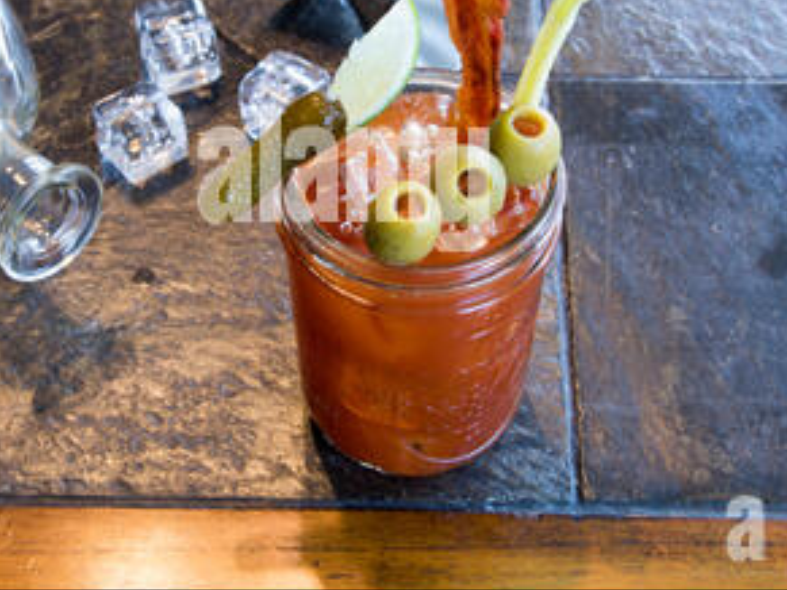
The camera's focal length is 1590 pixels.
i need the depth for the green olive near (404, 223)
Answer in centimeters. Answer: 41.6 centimeters
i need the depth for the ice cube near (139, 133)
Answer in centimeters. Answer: 60.9 centimeters
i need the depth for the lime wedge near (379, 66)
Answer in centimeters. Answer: 46.1 centimeters
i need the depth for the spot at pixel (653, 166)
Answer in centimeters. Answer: 60.4 centimeters
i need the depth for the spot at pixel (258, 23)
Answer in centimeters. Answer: 65.5 centimeters
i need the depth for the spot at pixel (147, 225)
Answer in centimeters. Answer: 59.8 centimeters
